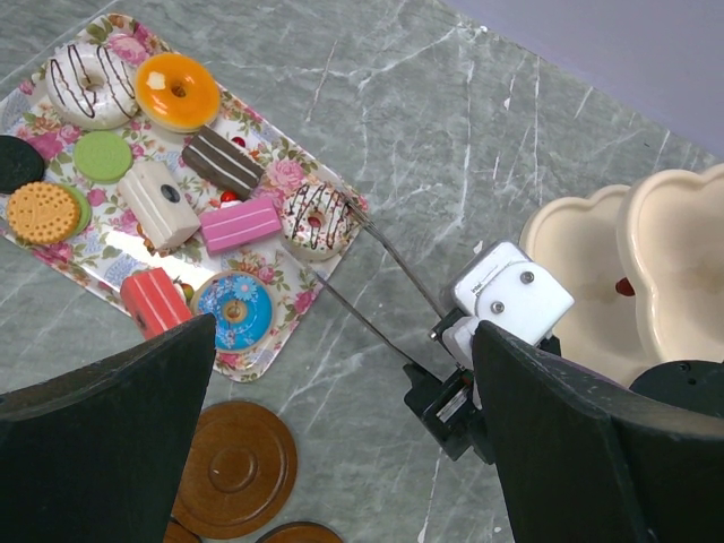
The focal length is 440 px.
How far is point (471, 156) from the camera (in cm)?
51.4
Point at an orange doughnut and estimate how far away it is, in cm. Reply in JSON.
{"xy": [177, 91], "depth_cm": 39.4}
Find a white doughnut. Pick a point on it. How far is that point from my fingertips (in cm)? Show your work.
Where the fingertips would meet: at (342, 326), depth ≈ 14.9 cm
White doughnut: at (88, 82), depth ≈ 35.9 cm
Ahead = object depth − fingertip depth = 35.9 − 14.9 = 21.0 cm
Right of the fingertips ≈ -21.7 cm
Down from the fingertips ≈ -17.5 cm
Distance = √(ahead² + right² + down²) = √(21.0² + (-21.7)² + (-17.5)²) = 34.9 cm
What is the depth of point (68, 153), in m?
0.368
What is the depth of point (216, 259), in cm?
39.7
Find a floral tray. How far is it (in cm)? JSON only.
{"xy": [106, 253], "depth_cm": 36.7}
